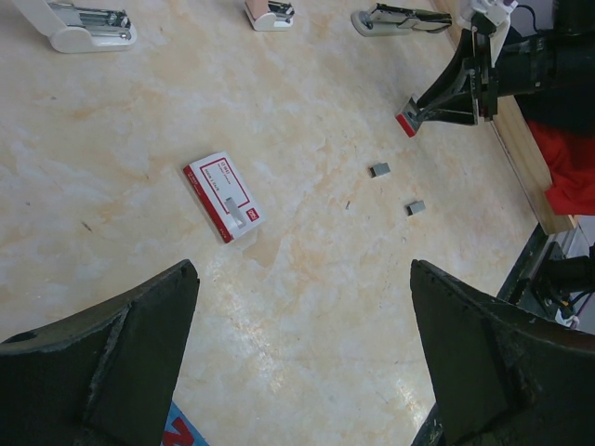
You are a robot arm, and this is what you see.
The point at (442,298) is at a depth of 11.4 cm.
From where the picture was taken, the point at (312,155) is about 38.5 cm away.
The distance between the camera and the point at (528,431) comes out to 7.3 cm.
